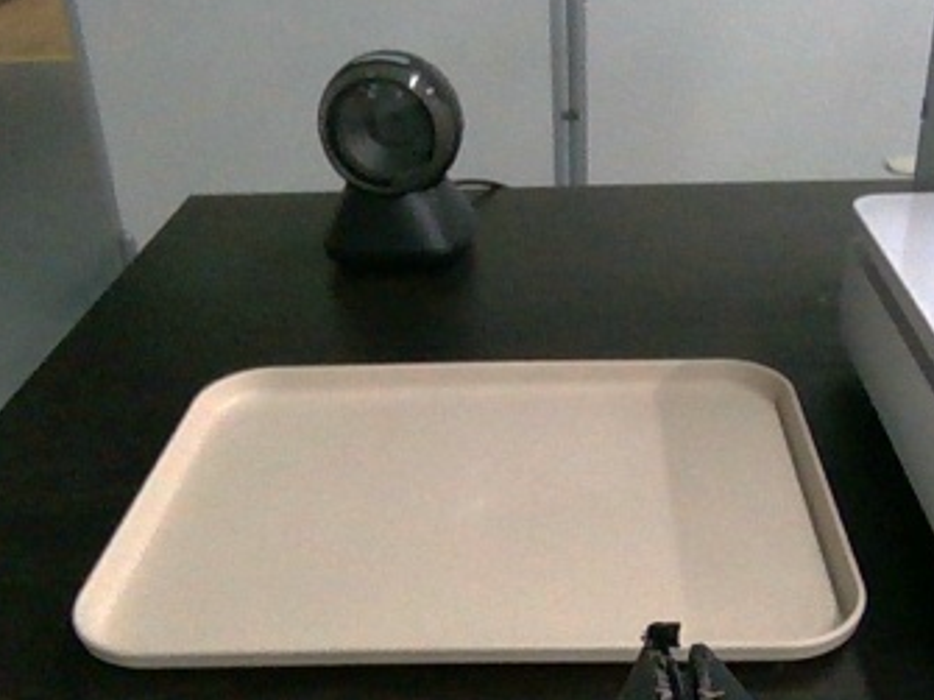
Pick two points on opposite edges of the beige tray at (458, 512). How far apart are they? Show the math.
Actual size ~ 29.8 cm
Edges: (128, 517), (833, 507)
Apparent size = sqrt((833 - 128)**2 + (517 - 507)**2) = 705 px
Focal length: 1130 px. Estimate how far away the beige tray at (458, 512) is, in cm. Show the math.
Distance = focal length * actual size / apparent size = 1130 * 29.8 / 705 = 47.8 cm
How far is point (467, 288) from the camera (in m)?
0.70
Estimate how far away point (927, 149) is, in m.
0.70
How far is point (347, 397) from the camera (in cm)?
58.3
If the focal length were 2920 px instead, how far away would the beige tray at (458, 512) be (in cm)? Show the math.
Distance = focal length * actual size / apparent size = 2920 * 29.8 / 705 = 123.4 cm
